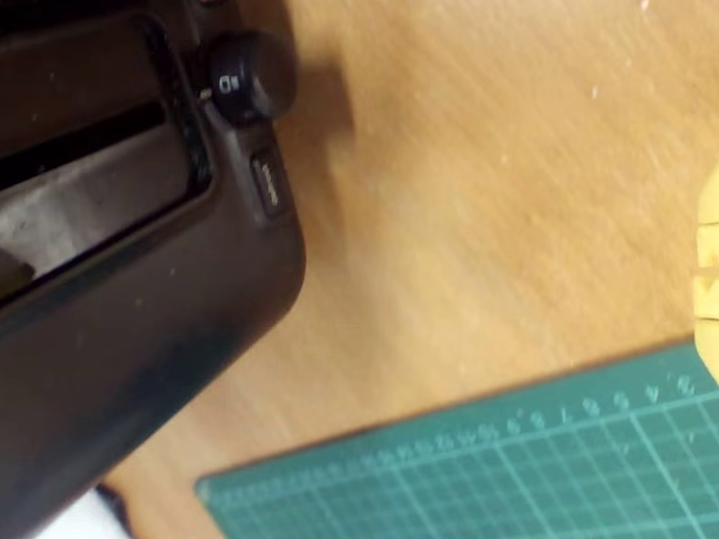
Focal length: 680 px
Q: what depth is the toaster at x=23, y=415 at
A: Approximately 20.2cm
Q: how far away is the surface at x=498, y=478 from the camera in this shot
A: Approximately 35.6cm
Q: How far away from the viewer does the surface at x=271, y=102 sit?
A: Approximately 28.3cm
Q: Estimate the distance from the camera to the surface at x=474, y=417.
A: Approximately 35.1cm
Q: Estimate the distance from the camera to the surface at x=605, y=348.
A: Approximately 31.0cm
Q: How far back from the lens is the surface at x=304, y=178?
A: Approximately 35.8cm
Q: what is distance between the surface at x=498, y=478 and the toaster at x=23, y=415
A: Approximately 24.1cm
